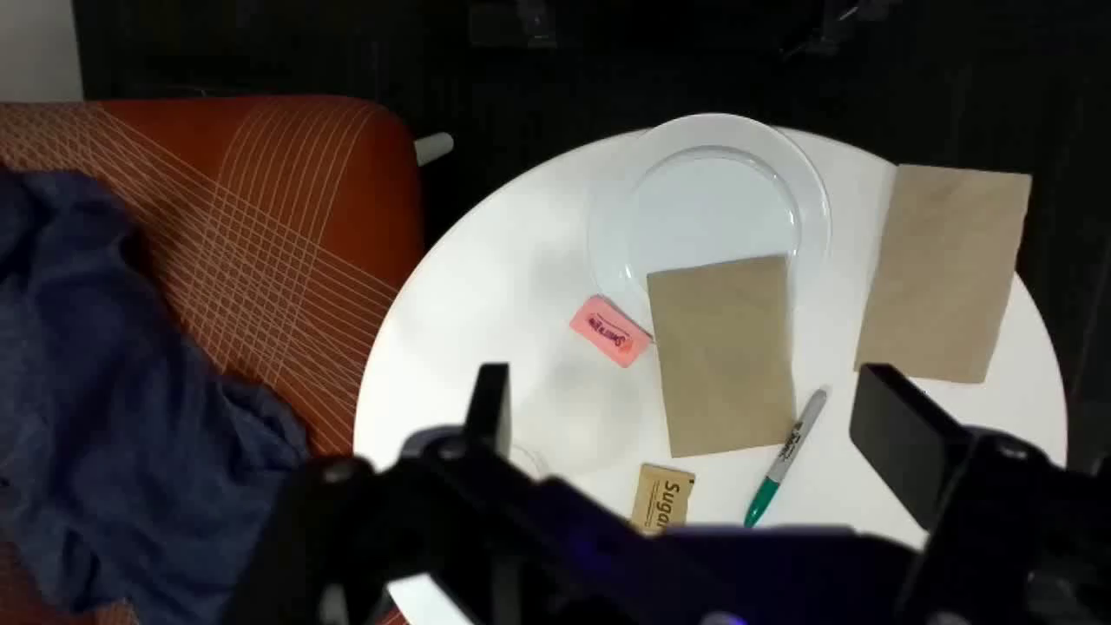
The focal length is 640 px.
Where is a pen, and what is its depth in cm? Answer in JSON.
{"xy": [785, 457], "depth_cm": 53.1}
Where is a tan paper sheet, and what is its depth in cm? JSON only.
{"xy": [720, 356], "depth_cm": 51.6}
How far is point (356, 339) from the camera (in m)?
0.815
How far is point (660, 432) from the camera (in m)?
0.540
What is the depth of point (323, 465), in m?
0.106
